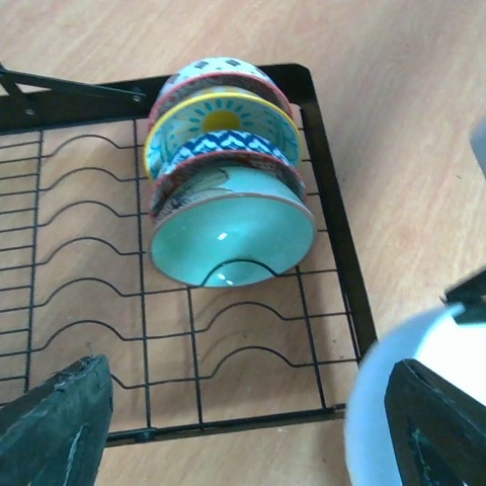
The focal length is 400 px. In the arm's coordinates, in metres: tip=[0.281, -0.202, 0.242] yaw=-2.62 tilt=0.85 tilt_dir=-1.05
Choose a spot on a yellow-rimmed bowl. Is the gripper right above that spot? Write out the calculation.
Yellow-rimmed bowl: pixel (211, 111)
Spot straight below the gripper: (249, 399)
Offset right in the picture ≈ -0.033 m
Offset up in the picture ≈ 0.215 m
Picture right, in the arm's axes = (cos(yaw), sin(yaw)) = (cos(-2.62), sin(-2.62)) = (-0.867, -0.498)
Picture up, in the arm's axes = (-sin(yaw), cos(yaw)) = (0.498, -0.867)
Move = offset right × picture right + offset up × picture up = -0.033 × (-0.867, -0.498) + 0.215 × (0.498, -0.867) = (0.136, -0.170) m
Target = tip + move = (0.281, -0.202) + (0.136, -0.170) = (0.417, -0.372) m
Length of the move = √(0.136² + (-0.170)²) = 0.218 m
Lined up (within 0.02 m)? 0.218 ≥ 0.02, so no
